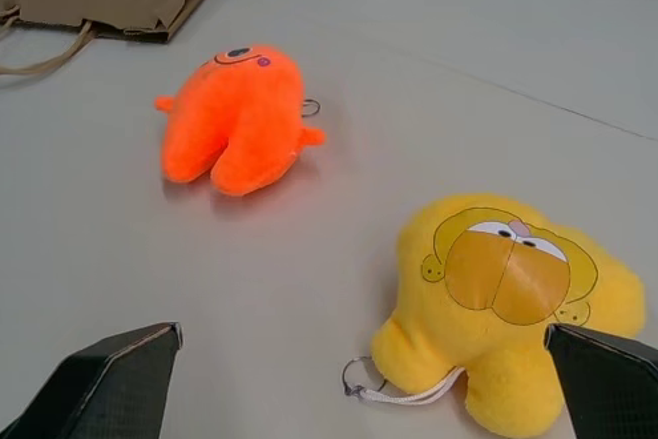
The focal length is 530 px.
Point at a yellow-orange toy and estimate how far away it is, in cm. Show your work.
Position in the image: (492, 273)
Edge pixels: (466, 402), (547, 223)
Apparent size = sqrt((547 - 466)^2 + (402 - 223)^2) = 196 px
Real size ≈ 7.8 cm
Depth = focal length * real size / apparent size = 530 * 7.8 / 196 = 21.1 cm
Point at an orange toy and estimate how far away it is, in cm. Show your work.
Position in the image: (235, 116)
Edge pixels: (162, 151), (302, 96)
Apparent size = sqrt((302 - 162)^2 + (151 - 96)^2) = 150 px
Real size ≈ 8.2 cm
Depth = focal length * real size / apparent size = 530 * 8.2 / 150 = 29.0 cm
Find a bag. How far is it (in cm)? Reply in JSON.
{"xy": [129, 3], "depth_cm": 41.5}
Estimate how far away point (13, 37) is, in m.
0.420
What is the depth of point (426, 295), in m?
0.204
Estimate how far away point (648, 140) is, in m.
0.337
